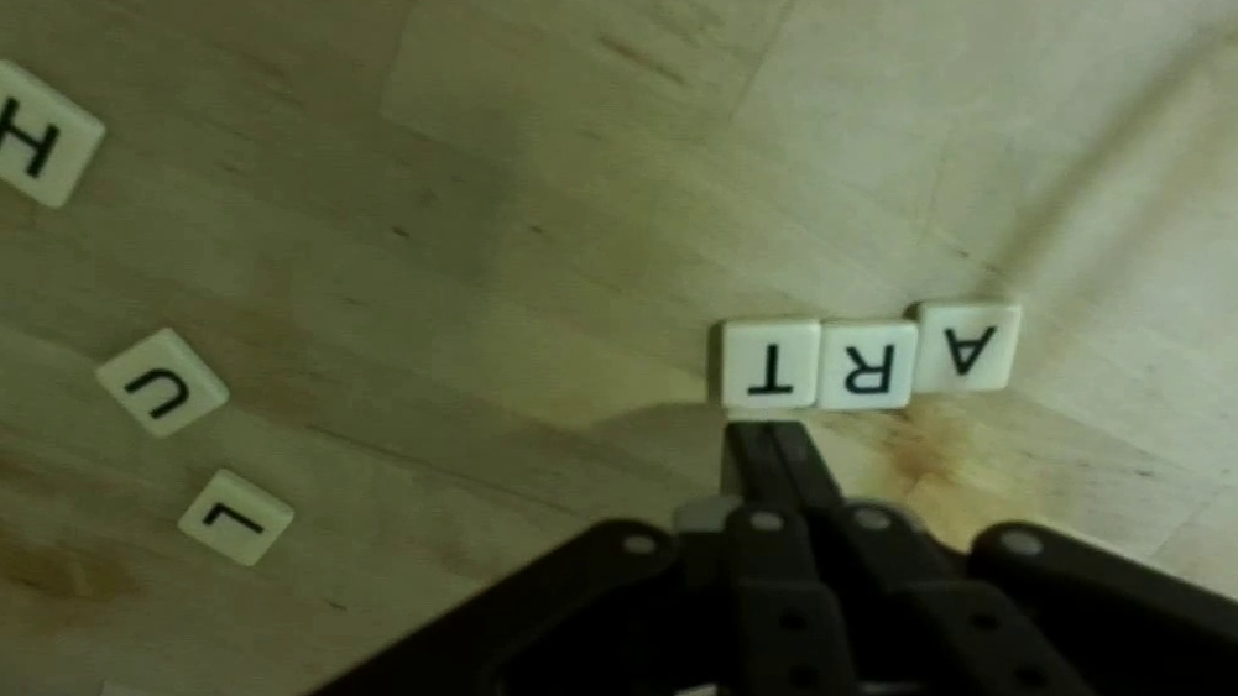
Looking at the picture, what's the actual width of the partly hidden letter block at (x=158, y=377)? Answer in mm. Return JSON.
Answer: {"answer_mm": 18}
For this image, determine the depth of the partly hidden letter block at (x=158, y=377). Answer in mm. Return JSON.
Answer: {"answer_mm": 180}
